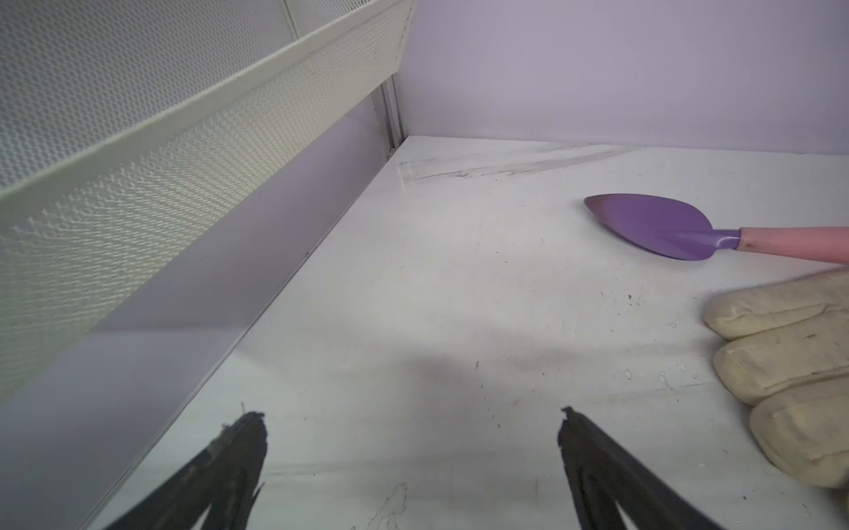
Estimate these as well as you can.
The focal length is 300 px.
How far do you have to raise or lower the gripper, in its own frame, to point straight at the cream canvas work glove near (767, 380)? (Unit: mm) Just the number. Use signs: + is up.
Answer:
-38
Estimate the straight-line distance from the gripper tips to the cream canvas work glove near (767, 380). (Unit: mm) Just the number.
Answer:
200
